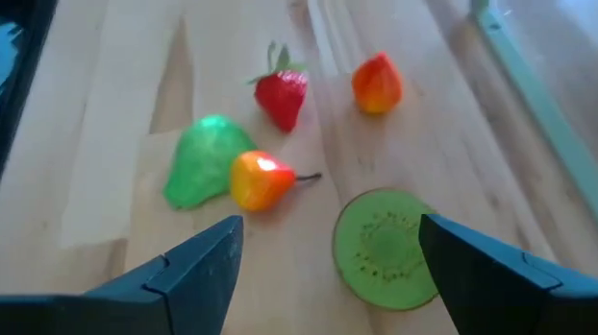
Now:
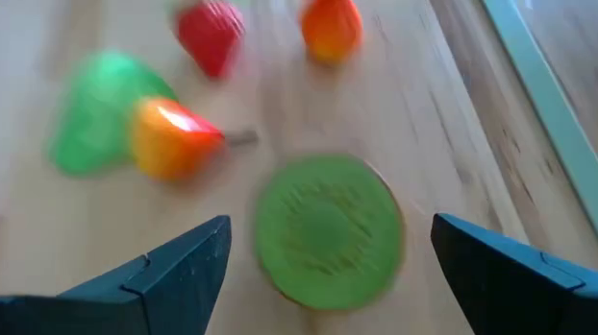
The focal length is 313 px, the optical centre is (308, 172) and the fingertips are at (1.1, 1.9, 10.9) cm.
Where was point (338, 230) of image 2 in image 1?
[397, 246]
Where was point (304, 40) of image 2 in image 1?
[357, 99]
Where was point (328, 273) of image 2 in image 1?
[390, 279]
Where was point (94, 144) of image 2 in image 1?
[199, 184]
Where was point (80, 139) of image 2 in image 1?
[189, 180]
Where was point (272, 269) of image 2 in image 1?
[349, 276]
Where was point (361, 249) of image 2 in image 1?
[414, 260]
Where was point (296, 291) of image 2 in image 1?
[368, 292]
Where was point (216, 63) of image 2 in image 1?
[289, 120]
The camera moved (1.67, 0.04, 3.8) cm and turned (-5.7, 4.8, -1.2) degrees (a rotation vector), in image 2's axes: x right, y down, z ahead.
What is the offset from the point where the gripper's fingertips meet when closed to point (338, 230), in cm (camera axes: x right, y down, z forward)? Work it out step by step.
Same point in image 1: (397, 246)
Lens distortion: small
Corrected for the turn = (397, 246) rotated by (5.7, -4.8, 1.2) degrees = (367, 214)
Disparity in x = 367 - 338 = 29 px
Pixels from centre = 367 - 308 = 59 px
Depth = (focal length · move right - pixels from centre · move ahead) / disparity = (313 · 1.67 - 59 · 3.8) / 29 = (522.71 - 224.2) / 29 = 298.51 / 29 = 10.3 cm
Right of the camera = (x - centre x) · depth / focal length = (338 - 308) · 10.3 / 313 = 1.0 cm
Down from the camera = (y - centre y) · depth / focal length = (230 - 172) · 10.3 / 313 = 1.9 cm
From the fingertips = (right, down, depth) - fingertips = (1.0, 1.9, 10.3) - (1.1, 1.9, 10.9) = (-0.1, 0.0, -0.6) cm
Would closing now pinch that exact spot? yes
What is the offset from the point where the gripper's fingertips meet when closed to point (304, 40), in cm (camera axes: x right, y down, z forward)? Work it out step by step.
Same point in image 1: (357, 99)
Lens distortion: small
Corrected for the turn = (357, 99) rotated by (5.7, -4.8, 1.2) degrees = (333, 67)
Disparity in x = 333 - 304 = 29 px
Pixels from centre = 333 - 308 = 25 px
Depth = (focal length · move right - pixels from centre · move ahead) / disparity = (313 · 1.67 - 25 · 3.8) / 29 = (522.71 - 95) / 29 = 427.71 / 29 = 14.7 cm
Right of the camera = (x - centre x) · depth / focal length = (304 - 308) · 14.7 / 313 = -0.2 cm
Down from the camera = (y - centre y) · depth / focal length = (40 - 172) · 14.7 / 313 = -6.2 cm
From the fingertips = (right, down, depth) - fingertips = (-0.2, -6.2, 14.7) - (1.1, 1.9, 10.9) = (-1.3, -8.1, 3.8) cm
Would closing now pinch that exact spot? no
